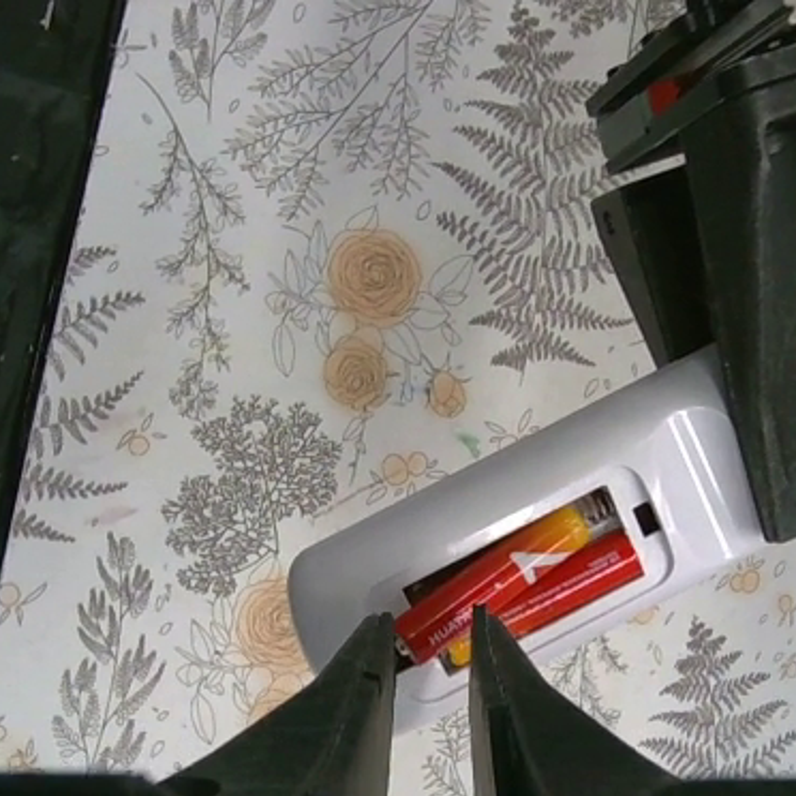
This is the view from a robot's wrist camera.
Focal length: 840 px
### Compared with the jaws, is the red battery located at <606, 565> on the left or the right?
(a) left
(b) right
b

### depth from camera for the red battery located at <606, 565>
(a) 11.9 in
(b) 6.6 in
b

